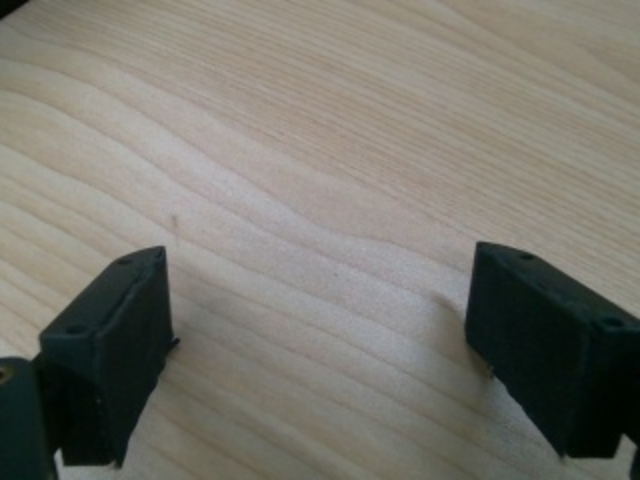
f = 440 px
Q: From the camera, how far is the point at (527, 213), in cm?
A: The estimated depth of the point at (527, 213) from the camera is 12.7 cm.
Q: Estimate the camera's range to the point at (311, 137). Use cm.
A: The picture puts the point at (311, 137) at a depth of 13.5 cm.
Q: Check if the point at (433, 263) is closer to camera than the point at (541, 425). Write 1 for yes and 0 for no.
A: 0
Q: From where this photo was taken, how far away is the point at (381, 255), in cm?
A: The distance from the camera to the point at (381, 255) is 11.7 cm.
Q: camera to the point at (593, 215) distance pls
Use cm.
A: The distance between the lens and the point at (593, 215) is 12.8 cm.
